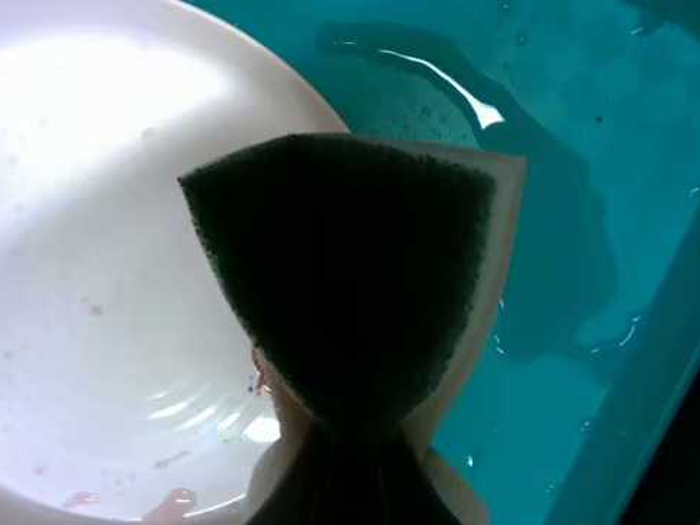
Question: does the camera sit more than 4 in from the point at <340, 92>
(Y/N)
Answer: Y

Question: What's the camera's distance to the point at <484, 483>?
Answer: Close to 6.7 in.

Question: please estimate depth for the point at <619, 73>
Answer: Roughly 5.6 in.

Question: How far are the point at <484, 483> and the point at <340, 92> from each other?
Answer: Best guess: 5.6 in.

